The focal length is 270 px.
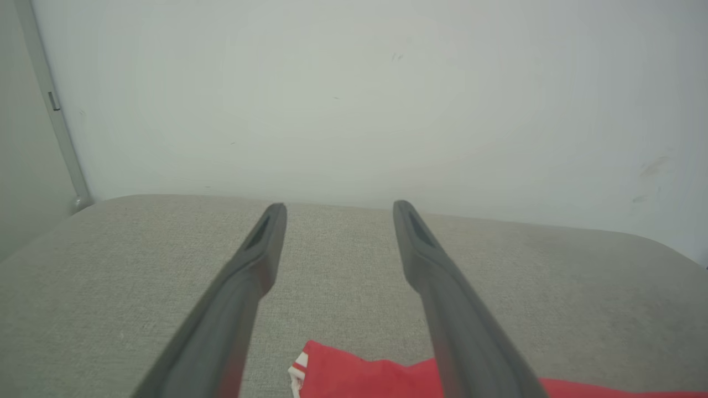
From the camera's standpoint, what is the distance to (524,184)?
0.665 m

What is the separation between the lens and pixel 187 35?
493mm

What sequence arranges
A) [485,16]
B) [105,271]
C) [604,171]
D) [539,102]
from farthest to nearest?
1. [604,171]
2. [539,102]
3. [485,16]
4. [105,271]

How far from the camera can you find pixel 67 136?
56.1 cm

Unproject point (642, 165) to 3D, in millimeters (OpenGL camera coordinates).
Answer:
(740, 62, -659)

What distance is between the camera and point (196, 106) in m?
0.554

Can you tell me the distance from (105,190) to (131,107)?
0.237 meters

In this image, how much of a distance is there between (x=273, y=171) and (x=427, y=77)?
38.7cm

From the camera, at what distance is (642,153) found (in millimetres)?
643

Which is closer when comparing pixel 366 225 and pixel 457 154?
pixel 366 225

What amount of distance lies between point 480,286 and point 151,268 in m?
0.377

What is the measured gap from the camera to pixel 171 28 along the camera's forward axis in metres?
0.487

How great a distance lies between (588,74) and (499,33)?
0.227 meters

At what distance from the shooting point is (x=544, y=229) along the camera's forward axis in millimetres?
490

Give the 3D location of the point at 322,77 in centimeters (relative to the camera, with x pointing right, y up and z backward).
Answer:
(-5.8, 22.2, -53.7)

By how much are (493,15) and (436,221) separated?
405 mm

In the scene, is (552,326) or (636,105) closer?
(552,326)

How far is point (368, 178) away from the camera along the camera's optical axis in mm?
638

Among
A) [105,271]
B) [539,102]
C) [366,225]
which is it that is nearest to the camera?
[105,271]

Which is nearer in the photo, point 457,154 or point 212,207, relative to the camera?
point 212,207

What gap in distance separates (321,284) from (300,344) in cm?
7.2

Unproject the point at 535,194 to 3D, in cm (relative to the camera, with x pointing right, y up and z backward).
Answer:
(46.4, -1.3, -68.0)

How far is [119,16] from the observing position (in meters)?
0.472
